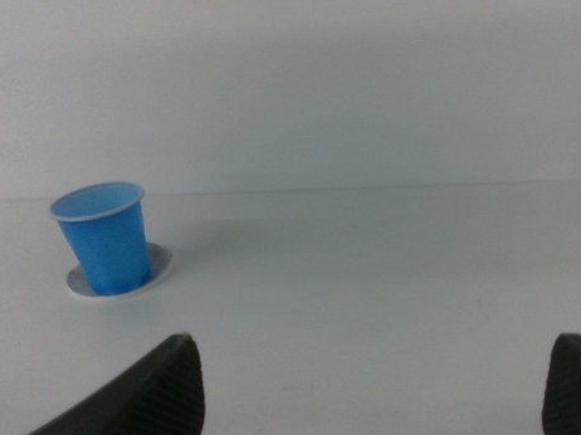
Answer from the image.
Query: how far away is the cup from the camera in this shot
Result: 0.44 m.
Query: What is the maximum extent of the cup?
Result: 0.10 m.
